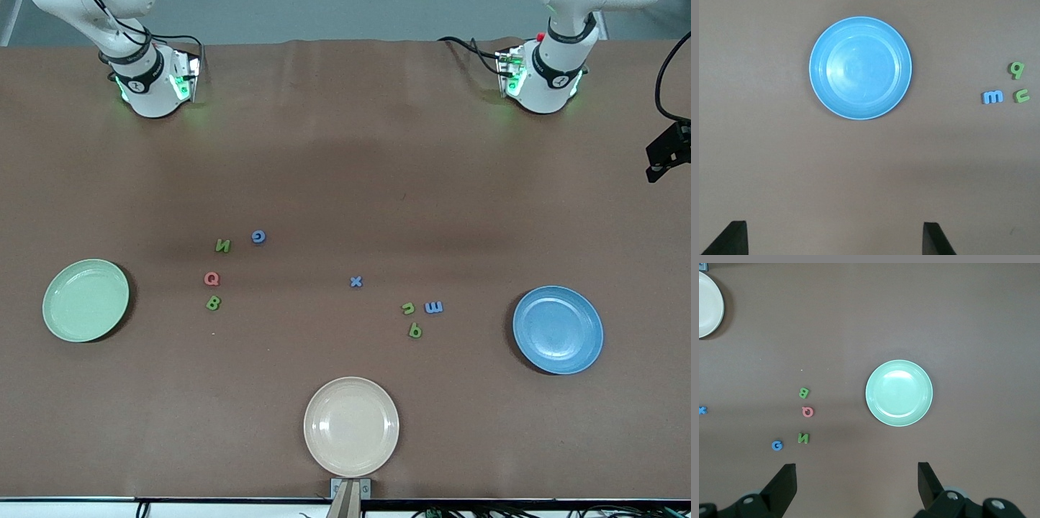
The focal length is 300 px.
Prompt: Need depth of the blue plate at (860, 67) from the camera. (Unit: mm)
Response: The camera sees the blue plate at (860, 67) at a depth of 592mm.

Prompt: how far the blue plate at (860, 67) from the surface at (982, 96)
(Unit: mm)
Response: From the blue plate at (860, 67) to the surface at (982, 96) it is 254mm.

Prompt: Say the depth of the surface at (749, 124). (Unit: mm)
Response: The range from the camera to the surface at (749, 124) is 604mm.

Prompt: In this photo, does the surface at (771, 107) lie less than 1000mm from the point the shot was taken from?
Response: Yes.

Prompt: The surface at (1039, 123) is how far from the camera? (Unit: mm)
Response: Measured from the camera, the surface at (1039, 123) is 625mm away.

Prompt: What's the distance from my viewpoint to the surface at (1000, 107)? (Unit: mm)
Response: The range from the camera to the surface at (1000, 107) is 619mm.

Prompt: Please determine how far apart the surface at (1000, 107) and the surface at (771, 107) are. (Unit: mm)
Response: The surface at (771, 107) lies at a distance from the surface at (1000, 107) of about 468mm.

